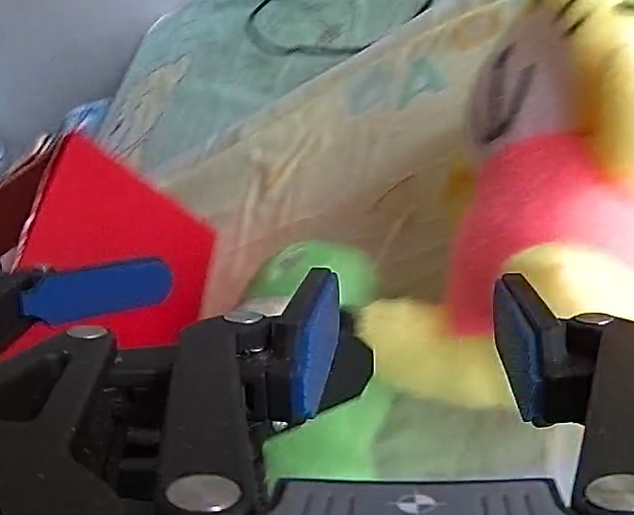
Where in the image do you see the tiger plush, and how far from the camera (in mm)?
[570, 161], 222 mm

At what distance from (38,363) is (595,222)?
17.8cm

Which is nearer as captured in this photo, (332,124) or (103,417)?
(103,417)

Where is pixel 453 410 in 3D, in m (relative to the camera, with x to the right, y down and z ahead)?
(0.055, 0.066, 0.295)

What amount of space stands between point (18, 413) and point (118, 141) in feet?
2.363

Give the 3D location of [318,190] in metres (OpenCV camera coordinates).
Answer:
(0.001, -0.042, 0.444)

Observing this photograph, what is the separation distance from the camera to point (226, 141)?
0.566 m

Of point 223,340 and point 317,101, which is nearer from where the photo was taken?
point 223,340

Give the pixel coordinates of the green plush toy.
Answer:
(334, 445)

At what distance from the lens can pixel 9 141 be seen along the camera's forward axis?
3.840ft

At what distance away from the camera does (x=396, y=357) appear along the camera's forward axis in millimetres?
256

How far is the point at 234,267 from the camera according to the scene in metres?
0.471

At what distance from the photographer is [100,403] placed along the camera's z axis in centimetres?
8.4

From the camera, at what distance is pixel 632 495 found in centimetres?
5.8

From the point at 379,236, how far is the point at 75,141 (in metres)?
0.201

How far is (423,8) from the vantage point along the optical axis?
17.93 inches

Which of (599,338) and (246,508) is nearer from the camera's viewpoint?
(246,508)

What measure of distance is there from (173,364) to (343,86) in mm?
408

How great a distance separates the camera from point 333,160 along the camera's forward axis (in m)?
0.448
